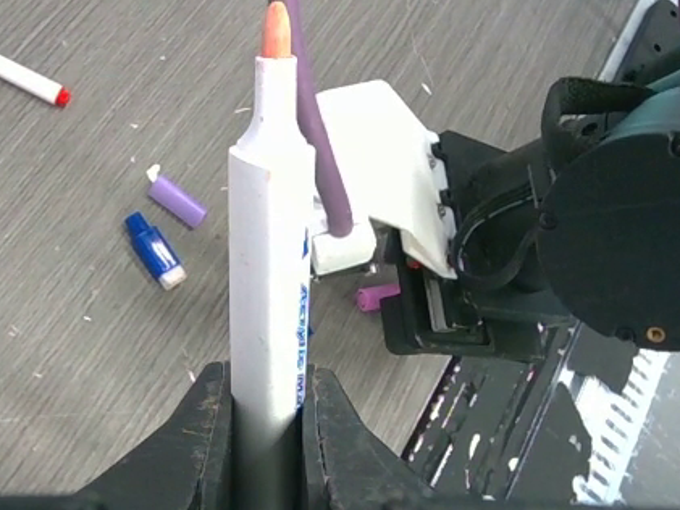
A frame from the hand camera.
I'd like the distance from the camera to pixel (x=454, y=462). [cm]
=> Around 37.9 cm.
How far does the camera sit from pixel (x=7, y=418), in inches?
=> 11.5 in.
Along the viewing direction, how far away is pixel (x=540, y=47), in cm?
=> 49.8 cm or so.
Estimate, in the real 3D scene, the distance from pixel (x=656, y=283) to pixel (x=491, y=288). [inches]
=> My estimate is 3.8 in.
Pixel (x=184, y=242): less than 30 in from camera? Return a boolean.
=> True
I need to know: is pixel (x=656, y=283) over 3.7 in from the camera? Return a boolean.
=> True
